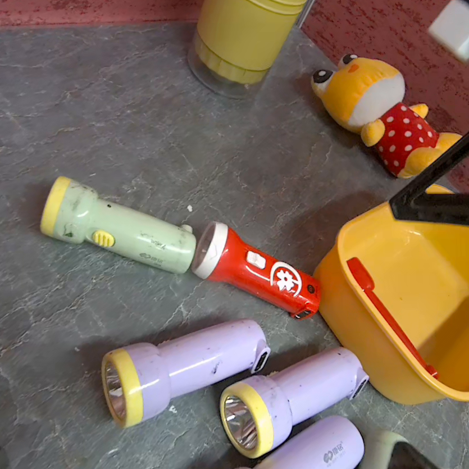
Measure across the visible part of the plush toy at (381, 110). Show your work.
Physical span ≈ 8.1 cm
Edges: (358, 132), (404, 89)
Apparent span = √((404 − 358)² + (132 − 89)²) = 63 px
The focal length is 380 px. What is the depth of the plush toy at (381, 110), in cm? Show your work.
Distance from the camera = focal length × physical span ÷ apparent span = 380 × 8.1 ÷ 63 = 48.9 cm
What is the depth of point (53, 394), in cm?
25.1
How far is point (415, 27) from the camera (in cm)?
62.1
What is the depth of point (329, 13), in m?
0.72
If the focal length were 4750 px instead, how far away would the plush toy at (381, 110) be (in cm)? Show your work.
Distance from the camera = focal length × physical span ÷ apparent span = 4750 × 8.1 ÷ 63 = 610.7 cm
